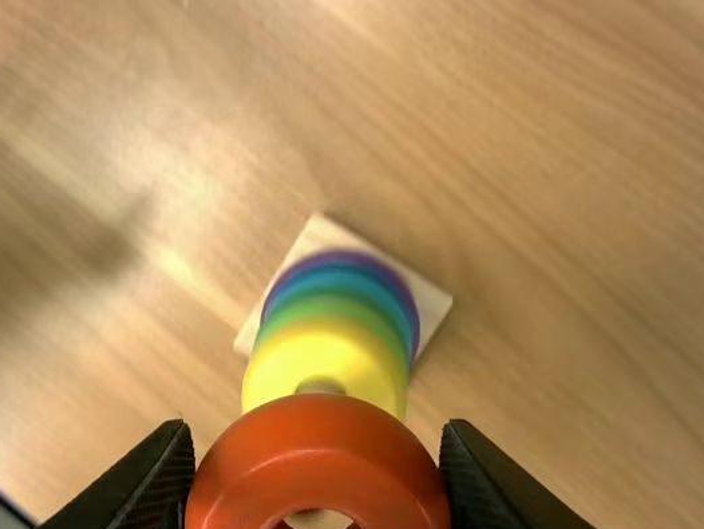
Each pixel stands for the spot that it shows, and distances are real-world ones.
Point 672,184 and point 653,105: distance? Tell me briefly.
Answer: Roughly 4.2 cm in a straight line.
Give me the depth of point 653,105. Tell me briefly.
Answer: About 27.4 cm from the camera.
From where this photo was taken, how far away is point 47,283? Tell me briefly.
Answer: Roughly 28.8 cm from the viewpoint.
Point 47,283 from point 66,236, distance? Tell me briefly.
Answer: My estimate is 3.0 cm.
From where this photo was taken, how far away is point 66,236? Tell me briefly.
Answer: Maybe 28.6 cm.
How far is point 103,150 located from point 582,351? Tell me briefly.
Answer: They're about 28.5 cm apart.
